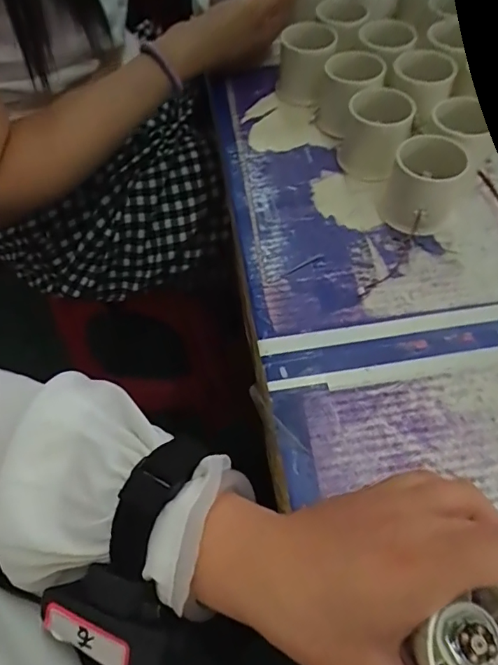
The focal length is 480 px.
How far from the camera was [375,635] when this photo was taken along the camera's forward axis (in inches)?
7.51

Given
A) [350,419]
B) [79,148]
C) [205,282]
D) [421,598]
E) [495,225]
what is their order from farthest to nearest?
[205,282]
[79,148]
[495,225]
[350,419]
[421,598]

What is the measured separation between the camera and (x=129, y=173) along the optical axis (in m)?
0.546

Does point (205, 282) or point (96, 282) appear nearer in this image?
point (96, 282)

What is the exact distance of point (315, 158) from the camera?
16.66 inches

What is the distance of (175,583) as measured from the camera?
0.215 m

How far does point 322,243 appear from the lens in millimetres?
367

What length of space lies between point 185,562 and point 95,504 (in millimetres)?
56

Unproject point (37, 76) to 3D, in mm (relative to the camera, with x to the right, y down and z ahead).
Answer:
(-196, -236, 446)

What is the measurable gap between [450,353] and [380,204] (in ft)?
0.436

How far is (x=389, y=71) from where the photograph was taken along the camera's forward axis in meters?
0.406

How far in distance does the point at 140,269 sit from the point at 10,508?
0.379m

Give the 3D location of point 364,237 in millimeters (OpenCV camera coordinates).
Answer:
(89, -73, 370)

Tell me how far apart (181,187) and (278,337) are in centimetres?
30.7

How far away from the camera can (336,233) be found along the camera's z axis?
0.374m

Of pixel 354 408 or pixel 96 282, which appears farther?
pixel 96 282

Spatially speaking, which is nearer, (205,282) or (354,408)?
(354,408)

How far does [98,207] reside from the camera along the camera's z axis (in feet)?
1.767

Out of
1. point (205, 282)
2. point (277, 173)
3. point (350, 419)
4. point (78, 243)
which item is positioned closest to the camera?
point (350, 419)

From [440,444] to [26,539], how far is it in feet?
0.750

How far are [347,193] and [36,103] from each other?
0.305 meters

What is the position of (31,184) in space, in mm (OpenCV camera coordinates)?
(-239, -162, 529)

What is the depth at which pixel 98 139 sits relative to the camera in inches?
18.75
